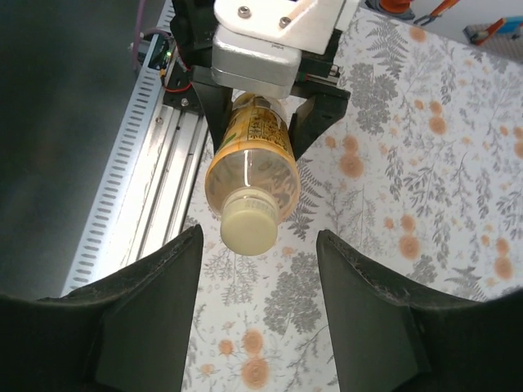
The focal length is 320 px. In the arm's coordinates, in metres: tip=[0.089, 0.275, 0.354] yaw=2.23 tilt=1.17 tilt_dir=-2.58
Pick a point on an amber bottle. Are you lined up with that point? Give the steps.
Amber bottle: pixel (249, 175)
Where the gripper would land if lowered straight down: (251, 241)
Offset right in the image ≈ 0.001 m
Offset up in the image ≈ 0.040 m
Image right, in the arm's axes = (cos(yaw), sin(yaw)) = (cos(2.23), sin(2.23)) = (-0.612, 0.790)
Image up, in the arm's axes = (-sin(yaw), cos(yaw)) = (-0.790, -0.612)
Move = offset right · image right + offset up · image up = 0.001 · (-0.612, 0.790) + 0.040 · (-0.790, -0.612) = (-0.032, -0.024) m
Target = tip + move = (0.089, 0.275) + (-0.032, -0.024) = (0.057, 0.251) m
Distance to move = √((-0.032)² + (-0.024)²) = 0.040 m
Lined up (within 0.02 m)? 0.040 ≥ 0.02, so no
